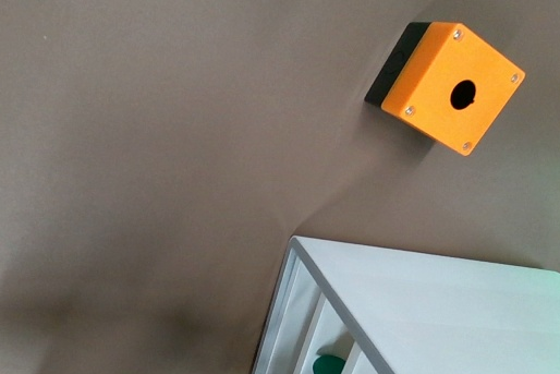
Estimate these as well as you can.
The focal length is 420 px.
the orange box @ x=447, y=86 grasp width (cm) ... 10
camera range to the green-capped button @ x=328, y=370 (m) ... 0.37
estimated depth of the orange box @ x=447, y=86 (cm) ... 31
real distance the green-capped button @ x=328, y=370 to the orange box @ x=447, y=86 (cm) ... 25
